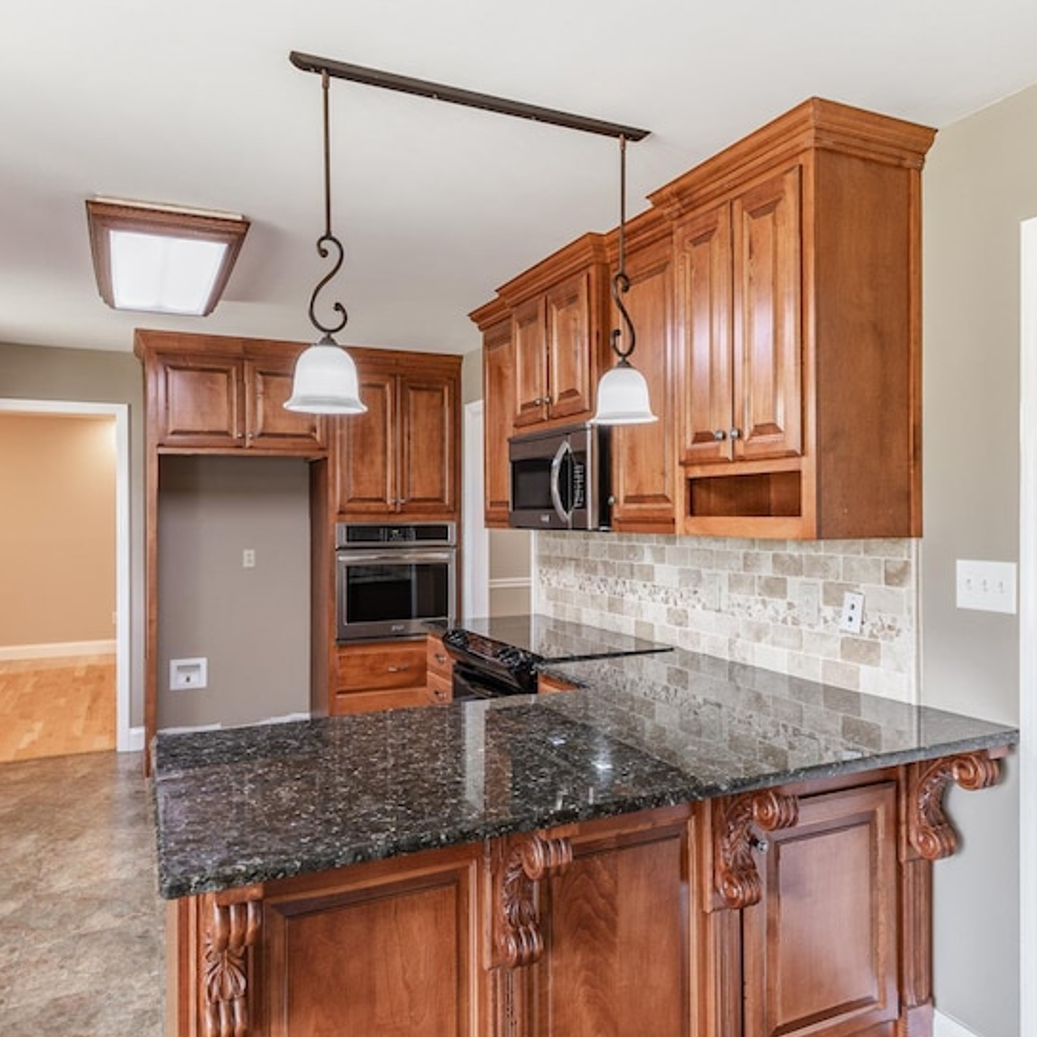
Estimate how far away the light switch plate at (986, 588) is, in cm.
224.6
